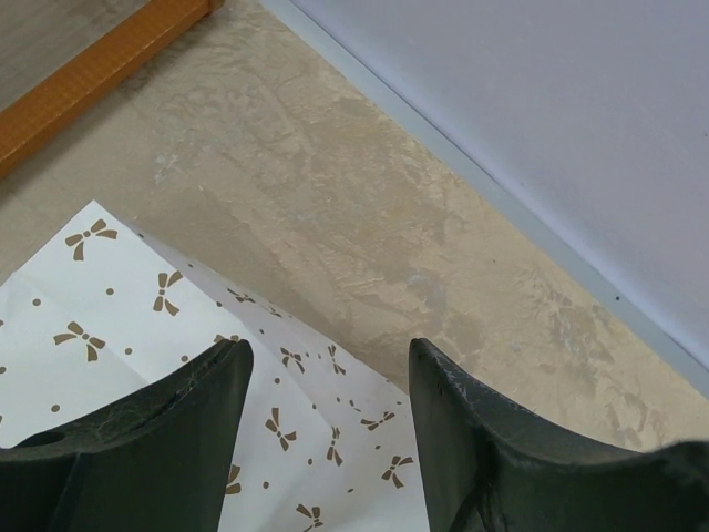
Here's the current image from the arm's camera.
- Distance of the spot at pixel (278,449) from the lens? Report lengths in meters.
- 0.186 meters.
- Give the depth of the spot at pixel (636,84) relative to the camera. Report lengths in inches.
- 9.2 inches.
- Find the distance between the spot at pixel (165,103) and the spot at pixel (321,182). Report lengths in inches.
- 3.9 inches.
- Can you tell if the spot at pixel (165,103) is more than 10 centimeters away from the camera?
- Yes.
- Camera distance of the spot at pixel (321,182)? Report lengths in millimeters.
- 295 millimeters.
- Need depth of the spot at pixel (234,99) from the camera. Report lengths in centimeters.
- 28.5 centimeters.
